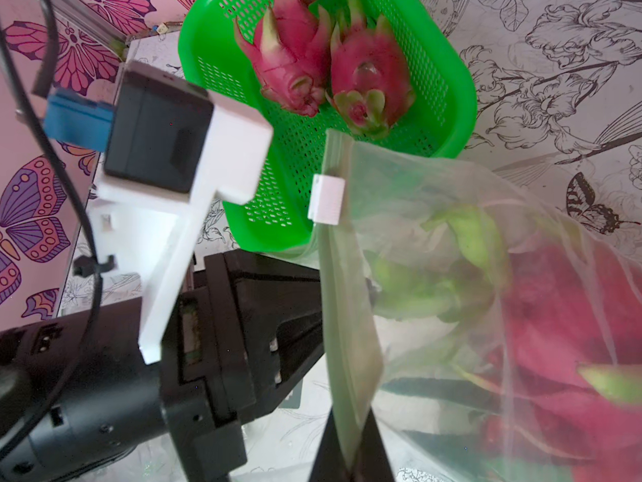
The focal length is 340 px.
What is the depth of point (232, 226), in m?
0.36
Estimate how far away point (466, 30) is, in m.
0.41
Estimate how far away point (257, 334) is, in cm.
14.3
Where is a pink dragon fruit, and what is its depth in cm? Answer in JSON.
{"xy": [373, 99], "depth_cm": 33.7}
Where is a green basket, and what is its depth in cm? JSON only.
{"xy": [271, 224], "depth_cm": 39.2}
